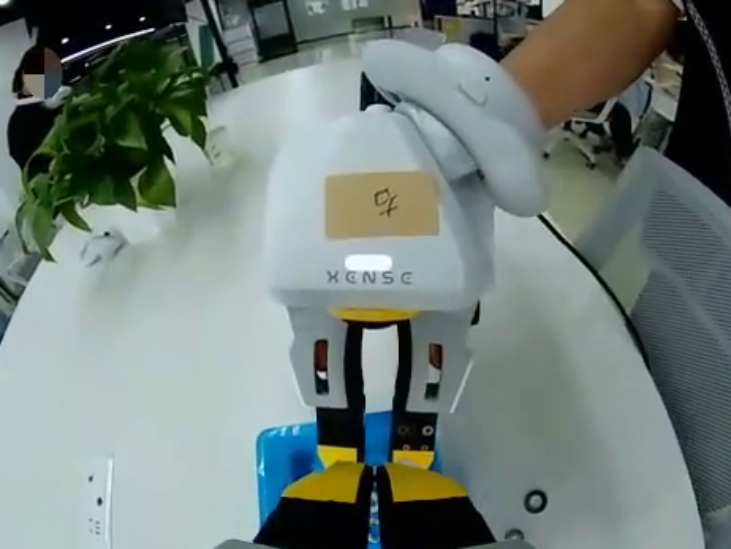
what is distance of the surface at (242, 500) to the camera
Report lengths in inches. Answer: 8.5 in
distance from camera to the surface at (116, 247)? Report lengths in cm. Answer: 52.0 cm
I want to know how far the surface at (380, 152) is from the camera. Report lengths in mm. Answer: 77 mm
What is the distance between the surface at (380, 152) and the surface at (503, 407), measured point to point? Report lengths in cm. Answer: 24.3 cm
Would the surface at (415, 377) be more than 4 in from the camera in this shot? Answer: yes
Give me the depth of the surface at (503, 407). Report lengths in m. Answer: 0.244 m
